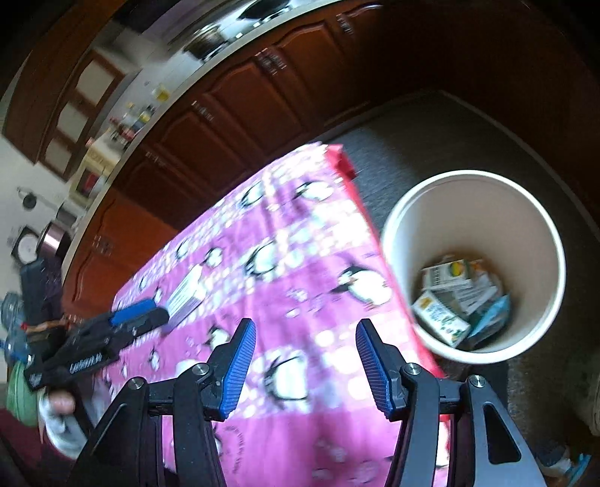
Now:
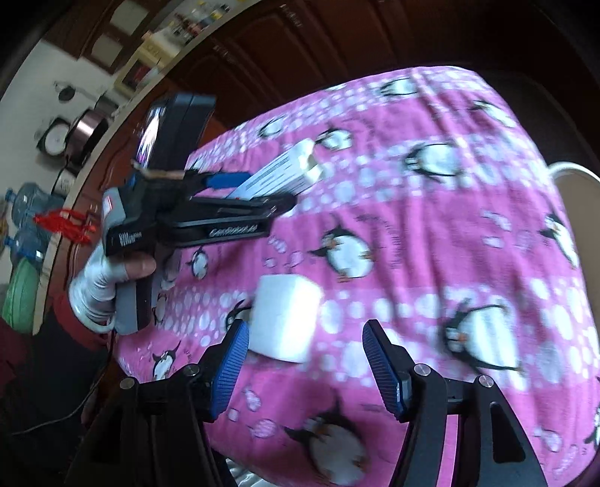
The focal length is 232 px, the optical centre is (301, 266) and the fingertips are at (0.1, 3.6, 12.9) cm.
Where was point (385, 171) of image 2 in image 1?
[236, 279]
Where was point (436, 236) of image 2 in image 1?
[260, 319]
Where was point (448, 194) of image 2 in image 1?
[267, 286]
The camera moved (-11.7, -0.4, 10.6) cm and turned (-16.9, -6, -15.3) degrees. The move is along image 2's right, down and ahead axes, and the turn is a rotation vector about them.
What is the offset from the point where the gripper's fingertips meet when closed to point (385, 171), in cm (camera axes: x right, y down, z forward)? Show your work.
In image 1: (236, 279)
Lens distortion: too large to triangulate
Estimated depth ≈ 18.1 cm
Right of the camera ≈ 7.3 cm
Down from the camera ≈ -8.3 cm
Offset = (right, down, depth) - fingertips = (7.3, -8.3, 18.1) - (0.1, 3.6, 12.9) = (7.2, -11.9, 5.2) cm
Between the fingers? no
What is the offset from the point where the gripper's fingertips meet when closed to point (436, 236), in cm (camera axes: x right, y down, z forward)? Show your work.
In image 1: (260, 319)
Lens distortion: too large to triangulate
Estimated depth ≈ 14.2 cm
Right of the camera ≈ 9.4 cm
Down from the camera ≈ -2.1 cm
Offset = (right, down, depth) - fingertips = (9.4, -2.1, 14.2) - (0.1, 3.6, 12.9) = (9.3, -5.7, 1.3) cm
Between the fingers? no
